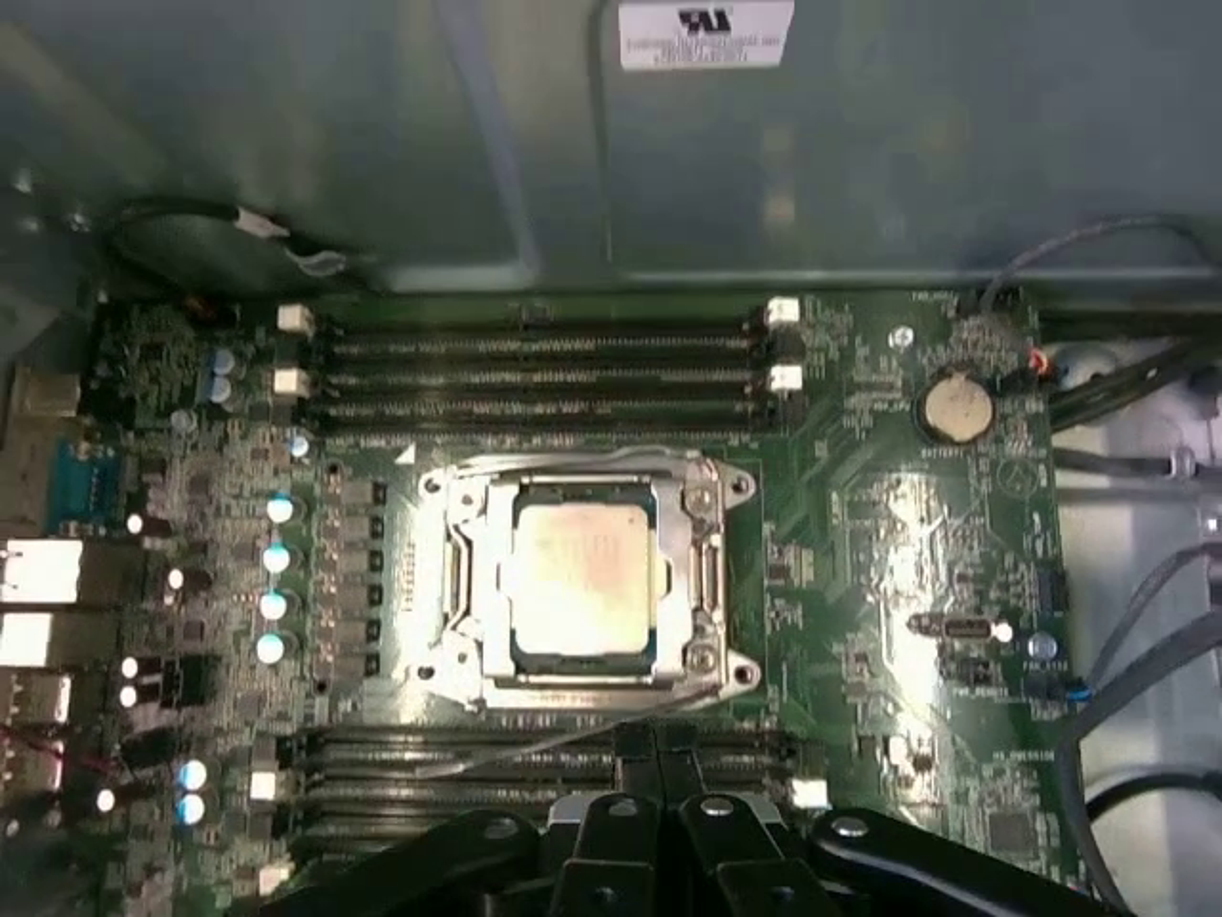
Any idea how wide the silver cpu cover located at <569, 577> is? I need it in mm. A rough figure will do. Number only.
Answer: 93
